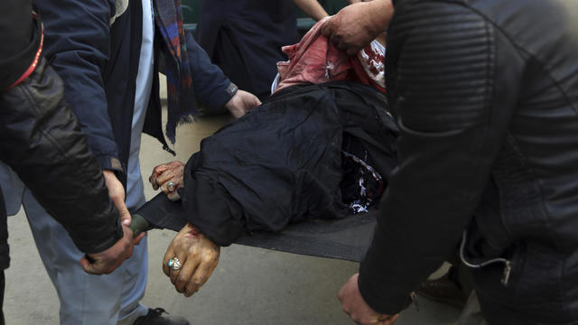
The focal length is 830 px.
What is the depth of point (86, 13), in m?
1.983
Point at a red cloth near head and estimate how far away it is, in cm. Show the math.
Position in the image: (321, 62)
Edge pixels: (278, 62), (382, 70)
Size in pixels = √((382 - 278)² + (70 - 62)²) = 104 px
Real size ≈ 30.0 cm
Distance = focal length × real size / size in pixels = 830 × 30.0 / 104 = 239.4 cm
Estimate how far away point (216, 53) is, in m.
3.546
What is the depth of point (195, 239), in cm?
201.2
